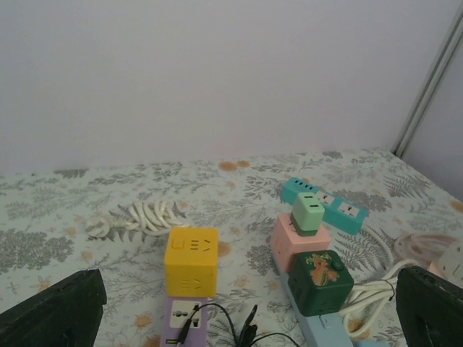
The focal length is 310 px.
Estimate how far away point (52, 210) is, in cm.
49.9
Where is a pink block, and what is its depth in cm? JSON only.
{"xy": [289, 243], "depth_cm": 40.9}
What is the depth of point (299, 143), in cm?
77.9
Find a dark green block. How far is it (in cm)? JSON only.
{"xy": [320, 281], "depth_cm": 35.6}
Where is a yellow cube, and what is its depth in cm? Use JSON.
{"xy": [190, 256], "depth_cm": 35.0}
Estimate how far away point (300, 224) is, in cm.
40.8
